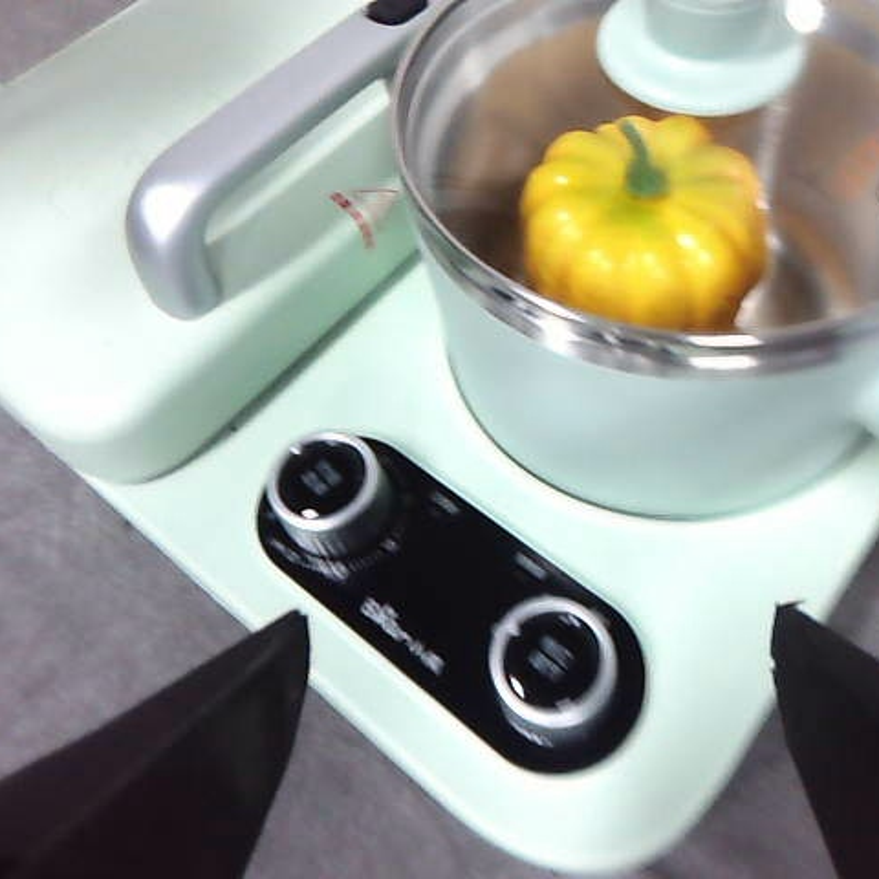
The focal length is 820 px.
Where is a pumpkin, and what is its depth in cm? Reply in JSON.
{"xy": [643, 220], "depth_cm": 25.0}
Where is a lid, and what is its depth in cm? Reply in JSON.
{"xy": [707, 55], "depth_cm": 19.3}
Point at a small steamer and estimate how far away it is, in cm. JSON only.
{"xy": [669, 412], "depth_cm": 20.1}
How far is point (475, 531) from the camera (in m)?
0.254
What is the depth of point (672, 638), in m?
0.236
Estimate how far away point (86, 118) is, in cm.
30.9
